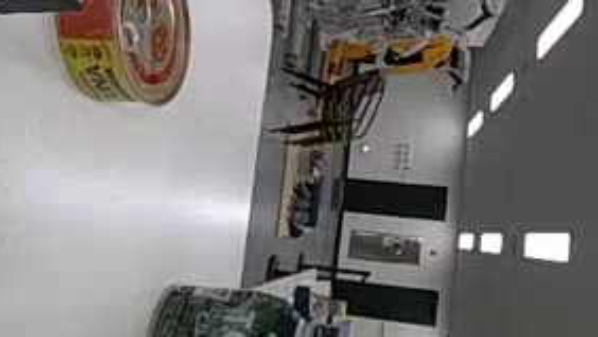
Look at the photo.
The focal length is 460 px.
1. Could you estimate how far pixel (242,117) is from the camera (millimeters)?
Pixel (242,117) sits about 507 mm away.
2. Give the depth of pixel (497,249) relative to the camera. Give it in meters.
The camera is 6.890 m from pixel (497,249).
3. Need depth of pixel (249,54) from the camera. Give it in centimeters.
Around 50.6 cm.
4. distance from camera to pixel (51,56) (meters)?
The depth is 0.218 m.
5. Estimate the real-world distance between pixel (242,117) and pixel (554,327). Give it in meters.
It comes to 4.929 m.
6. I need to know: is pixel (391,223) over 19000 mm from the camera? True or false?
False
